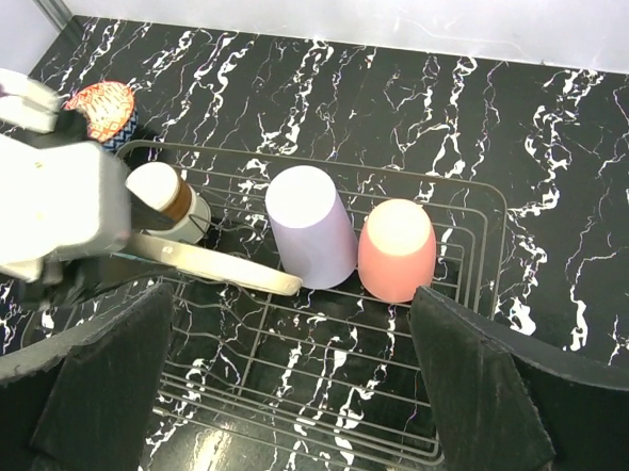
- A horizontal scan of the image sees the upside-down lavender cup located at column 309, row 238 before the whitish cup located at column 160, row 198. At which edge, right or left, does the scan finish?
- left
- If I poke the left side of the whitish cup located at column 160, row 198, as seen in the image, does it move closer to the upside-down lavender cup located at column 309, row 238?
- yes
